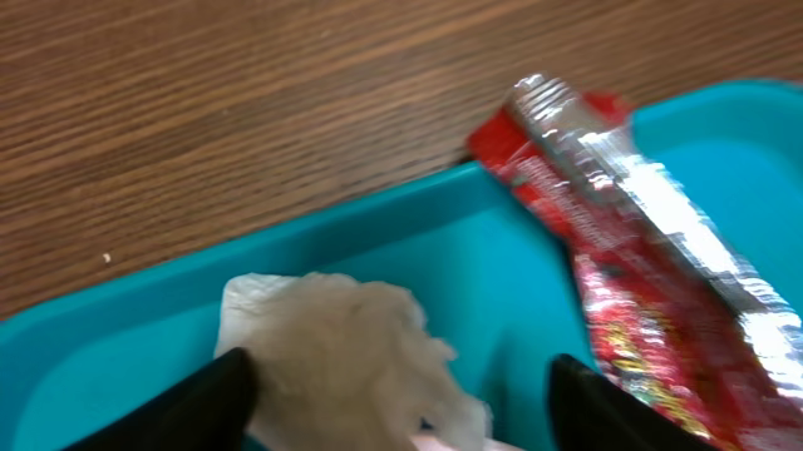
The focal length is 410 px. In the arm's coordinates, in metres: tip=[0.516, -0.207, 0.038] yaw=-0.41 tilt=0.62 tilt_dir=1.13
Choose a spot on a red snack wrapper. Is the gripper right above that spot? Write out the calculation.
Red snack wrapper: pixel (640, 252)
Spot straight below the gripper: (398, 371)
Gap right in the picture ≈ 0.063 m
Gap up in the picture ≈ 0.030 m
Picture right, in the arm's axes = (cos(yaw), sin(yaw)) = (cos(-0.41), sin(-0.41)) = (0.917, -0.399)
Picture up, in the arm's axes = (-sin(yaw), cos(yaw)) = (0.399, 0.917)
Move = gap right · picture right + gap up · picture up = 0.063 · (0.917, -0.399) + 0.030 · (0.399, 0.917) = (0.070, 0.002) m
New position = tip + move = (0.516, -0.207) + (0.070, 0.002) = (0.586, -0.205) m
Distance to move = √(0.070² + 0.002²) = 0.070 m
Lined up (within 0.02 m)? 0.070 ≥ 0.02, so no
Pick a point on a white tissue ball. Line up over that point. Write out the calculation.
White tissue ball: pixel (333, 357)
Spot straight below the gripper: (398, 371)
Gap right in the picture ≈ -0.015 m
Gap up in the picture ≈ 0.003 m
Picture right, in the arm's axes = (cos(yaw), sin(yaw)) = (cos(-0.41), sin(-0.41)) = (0.917, -0.399)
Picture up, in the arm's axes = (-sin(yaw), cos(yaw)) = (0.399, 0.917)
Move = gap right · picture right + gap up · picture up = -0.015 · (0.917, -0.399) + 0.003 · (0.399, 0.917) = (-0.013, 0.009) m
New position = tip + move = (0.516, -0.207) + (-0.013, 0.009) = (0.503, -0.198) m
Distance to move = √((-0.013)² + 0.009²) = 0.016 m
Lined up already (within 0.02 m)? 0.016 < 0.02, so yes
